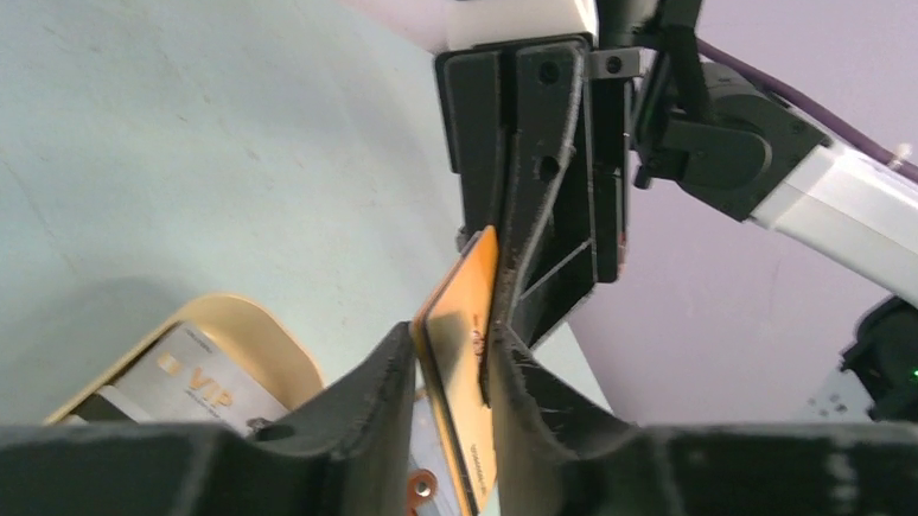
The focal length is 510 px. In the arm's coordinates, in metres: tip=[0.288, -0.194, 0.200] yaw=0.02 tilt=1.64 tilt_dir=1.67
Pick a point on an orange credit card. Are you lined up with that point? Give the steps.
Orange credit card: at (452, 317)
Where the gripper would land if it went straight down: (451, 332)
Error right in the picture ~ -0.004 m
Error up in the picture ~ 0.001 m
Picture right, in the arm's axes = (cos(yaw), sin(yaw)) = (cos(0.02), sin(0.02)) = (1.000, 0.020)
Picture up, in the arm's axes = (-sin(yaw), cos(yaw)) = (-0.020, 1.000)
Move = error right * picture right + error up * picture up = -0.004 * (1.000, 0.020) + 0.001 * (-0.020, 1.000) = (-0.004, 0.001) m
Goal = tip + move = (0.288, -0.194) + (-0.004, 0.001) = (0.284, -0.193) m
Length of the move = sqrt((-0.004)**2 + 0.001**2) = 0.004 m
Lined up (within 0.02 m)? 0.004 < 0.02, so yes
